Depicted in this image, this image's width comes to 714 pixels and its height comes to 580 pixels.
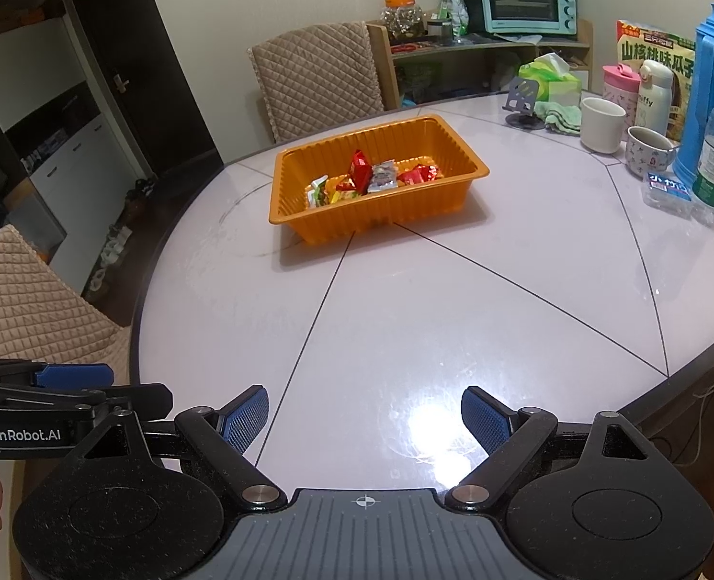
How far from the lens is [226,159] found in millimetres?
1544

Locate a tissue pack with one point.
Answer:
[667,192]

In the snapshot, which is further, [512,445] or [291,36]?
[291,36]

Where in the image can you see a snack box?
[653, 46]

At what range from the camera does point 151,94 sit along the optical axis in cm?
236.7

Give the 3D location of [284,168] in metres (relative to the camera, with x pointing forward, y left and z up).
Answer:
(0.527, 0.112, 0.189)

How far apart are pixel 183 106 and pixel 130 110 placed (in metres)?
0.541

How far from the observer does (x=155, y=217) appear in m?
2.363

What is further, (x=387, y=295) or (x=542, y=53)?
(x=542, y=53)

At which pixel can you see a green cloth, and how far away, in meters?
(560, 116), 0.551 meters

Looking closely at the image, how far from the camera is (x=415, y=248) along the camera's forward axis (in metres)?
0.435

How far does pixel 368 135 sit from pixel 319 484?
1.649ft

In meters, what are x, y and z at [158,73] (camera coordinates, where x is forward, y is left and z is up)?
(2.255, 1.665, 1.828)

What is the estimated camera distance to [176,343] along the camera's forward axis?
0.419 metres

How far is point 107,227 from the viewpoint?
2193 millimetres

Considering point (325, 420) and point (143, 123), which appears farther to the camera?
point (143, 123)

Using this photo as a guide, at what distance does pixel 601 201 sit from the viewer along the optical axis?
0.422 m

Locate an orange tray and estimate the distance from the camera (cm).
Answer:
[427,204], 44.5 cm

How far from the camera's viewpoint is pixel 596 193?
43.6 cm

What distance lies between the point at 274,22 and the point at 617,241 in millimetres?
1442

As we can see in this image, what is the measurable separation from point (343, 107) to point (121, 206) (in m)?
2.222

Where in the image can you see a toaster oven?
(526,3)
